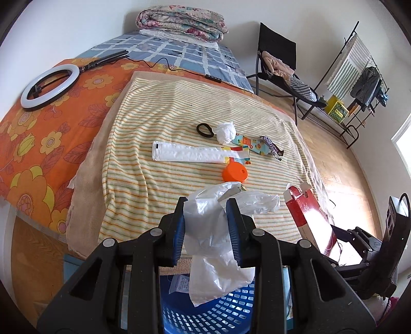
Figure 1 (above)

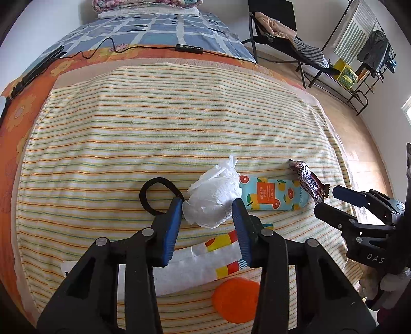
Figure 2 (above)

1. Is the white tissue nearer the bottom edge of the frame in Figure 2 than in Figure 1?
Yes.
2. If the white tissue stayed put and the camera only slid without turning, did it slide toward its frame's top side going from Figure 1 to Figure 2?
Yes.
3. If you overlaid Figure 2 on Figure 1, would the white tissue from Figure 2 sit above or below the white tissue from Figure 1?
Below.
